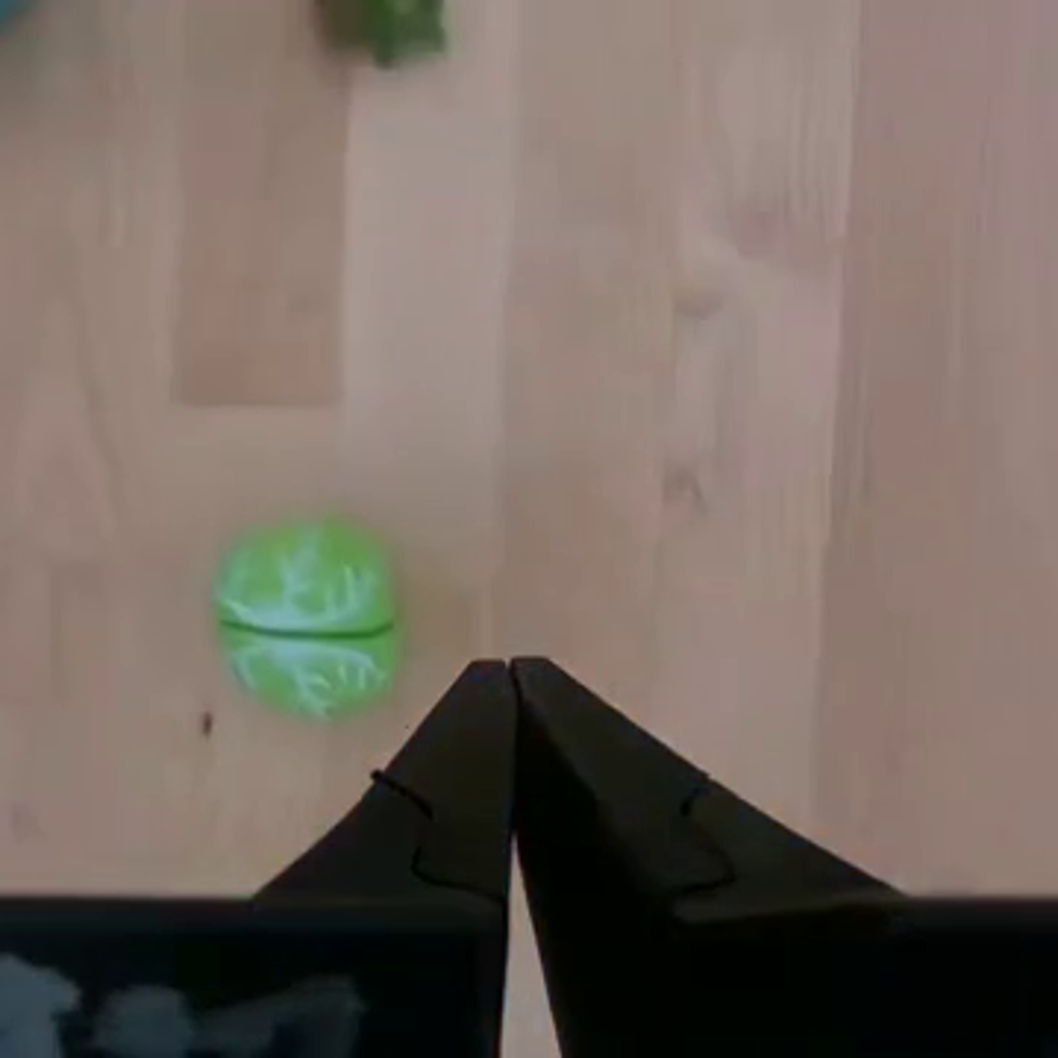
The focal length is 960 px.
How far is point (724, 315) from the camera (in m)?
0.27
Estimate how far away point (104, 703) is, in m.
0.28
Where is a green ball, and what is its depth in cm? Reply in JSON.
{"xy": [307, 586], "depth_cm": 24.0}
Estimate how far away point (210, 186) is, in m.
0.27
